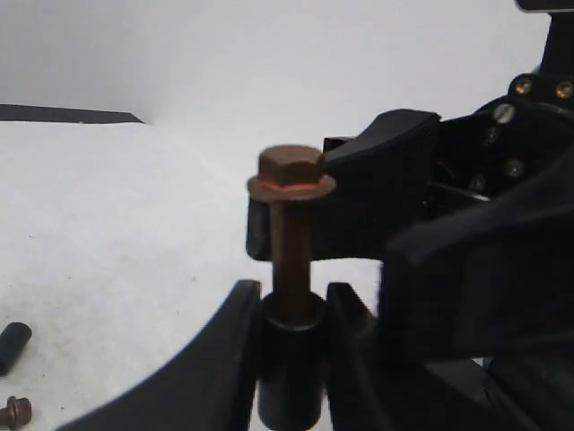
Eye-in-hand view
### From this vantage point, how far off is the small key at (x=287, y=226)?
Not in this picture.

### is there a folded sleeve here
No.

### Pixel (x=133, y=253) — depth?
Approx. 0.488 m.

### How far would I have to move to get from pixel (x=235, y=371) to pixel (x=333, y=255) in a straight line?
Approx. 0.063 m.

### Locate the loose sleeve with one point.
(x=13, y=345)

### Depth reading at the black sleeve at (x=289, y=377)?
Approx. 0.106 m.

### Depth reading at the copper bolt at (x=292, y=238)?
Approx. 0.096 m.

